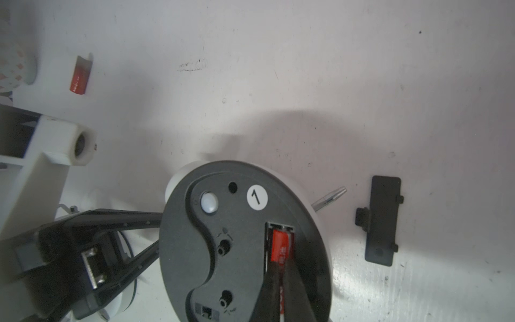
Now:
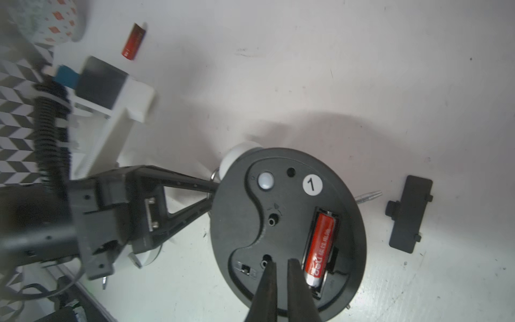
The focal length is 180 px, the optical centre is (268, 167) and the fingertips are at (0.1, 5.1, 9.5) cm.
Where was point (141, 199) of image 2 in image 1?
[76, 254]
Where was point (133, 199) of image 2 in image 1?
[62, 256]
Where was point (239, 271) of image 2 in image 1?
[200, 316]
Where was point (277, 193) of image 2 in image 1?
[223, 215]
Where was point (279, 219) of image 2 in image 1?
[230, 245]
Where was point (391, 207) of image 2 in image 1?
[360, 216]
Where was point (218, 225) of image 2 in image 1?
[168, 265]
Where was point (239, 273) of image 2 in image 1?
[201, 318]
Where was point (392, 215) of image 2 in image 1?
[363, 224]
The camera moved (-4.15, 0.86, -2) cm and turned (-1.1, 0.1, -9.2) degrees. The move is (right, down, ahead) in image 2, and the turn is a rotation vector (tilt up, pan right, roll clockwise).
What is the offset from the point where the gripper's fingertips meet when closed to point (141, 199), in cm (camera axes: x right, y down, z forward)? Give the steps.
In image 1: (76, 254)
Lens distortion: small
With the camera's turn undone = (76, 254) rotated by (1.1, -0.1, 9.2) degrees = (66, 218)
Disparity in x = 66 - 141 = -75 px
Pixels from centre = 66 - 268 = -202 px
Depth = (focal length * move right - pixels from centre * move ahead) / disparity = (180 * (-4.15) - (-202) * (-2)) / (-75) = (-747 - 404) / (-75) = -1151 / (-75) = 15.3 cm
Right of the camera ~ -10.8 cm
Down from the camera ~ 2.5 cm
From the fingertips = (right, down, depth) - fingertips = (-10.8, 2.5, 15.3) - (0.1, 5.1, 9.5) = (-10.9, -2.6, 5.8) cm
Is that point where the fingertips would close? no
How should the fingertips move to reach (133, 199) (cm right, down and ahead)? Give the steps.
In image 1: (62, 256)
Lens distortion: small
With the camera's turn undone = (62, 256) rotated by (1.1, -0.1, 9.2) degrees = (52, 218)
Disparity in x = 52 - 133 = -81 px
Pixels from centre = 52 - 268 = -216 px
Depth = (focal length * move right - pixels from centre * move ahead) / disparity = (180 * (-4.15) - (-216) * (-2)) / (-81) = (-747 - 432) / (-81) = -1179 / (-81) = 14.6 cm
Right of the camera ~ -11.0 cm
Down from the camera ~ 2.4 cm
From the fingertips = (right, down, depth) - fingertips = (-11.0, 2.4, 14.6) - (0.1, 5.1, 9.5) = (-11.1, -2.7, 5.1) cm
Is that point where the fingertips would close? no
